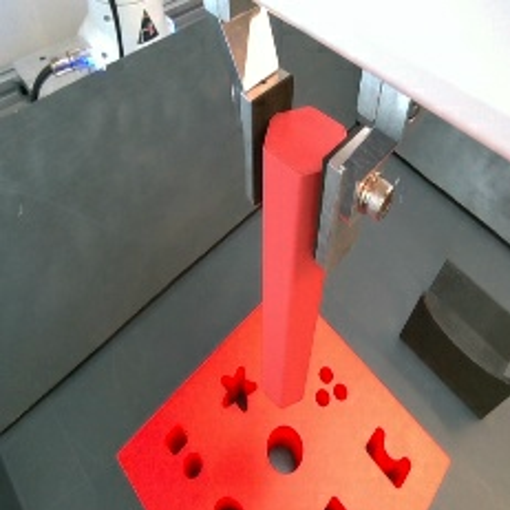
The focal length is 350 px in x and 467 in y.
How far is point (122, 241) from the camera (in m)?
0.420
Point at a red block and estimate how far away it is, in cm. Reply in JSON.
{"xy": [296, 144], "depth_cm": 13.1}
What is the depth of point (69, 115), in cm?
37.9
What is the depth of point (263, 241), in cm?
16.1
